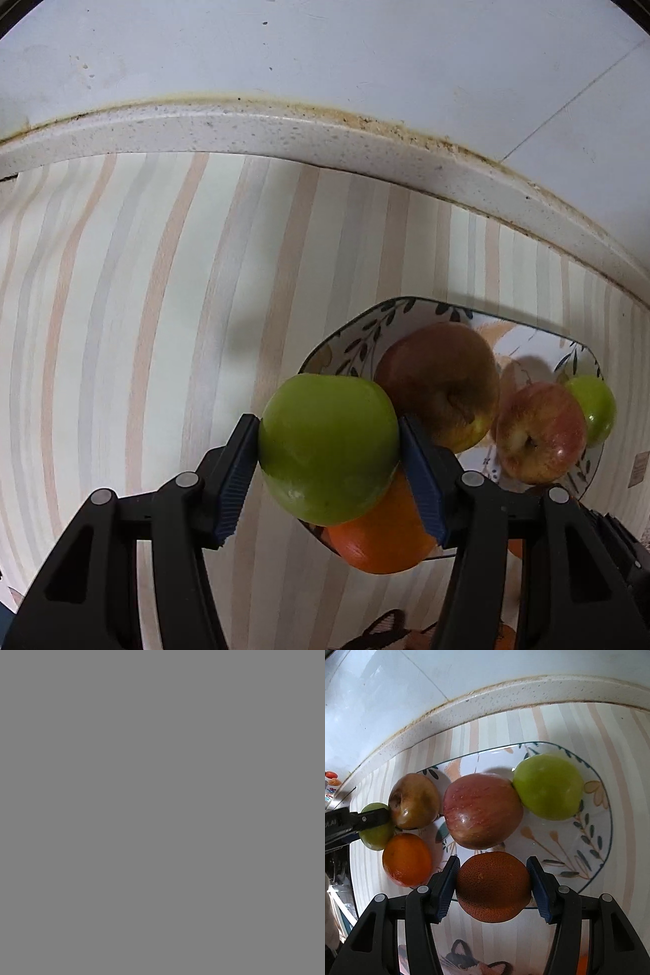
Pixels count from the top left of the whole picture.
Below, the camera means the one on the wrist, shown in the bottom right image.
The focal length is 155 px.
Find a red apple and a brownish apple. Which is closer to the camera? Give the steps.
Red apple: pixel (482, 810), depth ≈ 10.8 cm
Brownish apple: pixel (413, 800), depth ≈ 14.2 cm
Compare the depths: 10.8 < 14.2
Closer to the camera: red apple
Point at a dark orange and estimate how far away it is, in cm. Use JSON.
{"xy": [492, 886], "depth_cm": 8.3}
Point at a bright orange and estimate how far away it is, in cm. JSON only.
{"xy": [406, 859], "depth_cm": 14.2}
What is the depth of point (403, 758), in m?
0.26
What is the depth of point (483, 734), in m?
0.20
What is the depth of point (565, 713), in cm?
15.6
